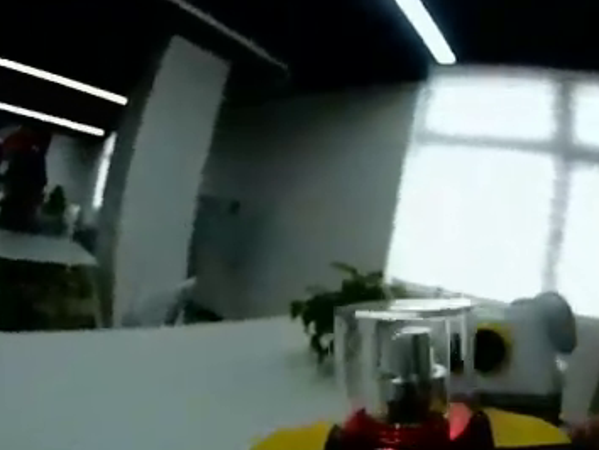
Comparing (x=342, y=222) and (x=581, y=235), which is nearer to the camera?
(x=581, y=235)

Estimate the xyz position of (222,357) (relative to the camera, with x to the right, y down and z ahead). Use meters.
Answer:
(-0.262, 0.405, 1.076)

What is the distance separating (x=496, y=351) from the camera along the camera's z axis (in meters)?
0.150

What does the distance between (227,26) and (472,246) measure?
2.651 metres

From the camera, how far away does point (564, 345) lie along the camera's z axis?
5.93 inches

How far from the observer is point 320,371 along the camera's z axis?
1.084 m

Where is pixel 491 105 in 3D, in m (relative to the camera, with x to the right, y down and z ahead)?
(1.386, -0.939, 2.340)

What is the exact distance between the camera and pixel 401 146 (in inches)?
108.33

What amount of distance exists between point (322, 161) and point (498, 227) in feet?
5.326

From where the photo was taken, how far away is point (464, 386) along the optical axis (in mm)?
158

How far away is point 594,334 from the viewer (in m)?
1.672

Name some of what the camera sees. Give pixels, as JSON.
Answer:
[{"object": "white table", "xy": [75, 422]}, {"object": "leafy potted plant", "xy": [335, 303]}]

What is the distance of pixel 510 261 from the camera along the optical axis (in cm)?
212.5

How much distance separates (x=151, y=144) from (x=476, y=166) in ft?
8.387

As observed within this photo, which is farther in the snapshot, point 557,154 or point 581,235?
point 557,154

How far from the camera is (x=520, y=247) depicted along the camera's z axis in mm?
2094

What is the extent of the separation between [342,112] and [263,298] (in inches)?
73.19
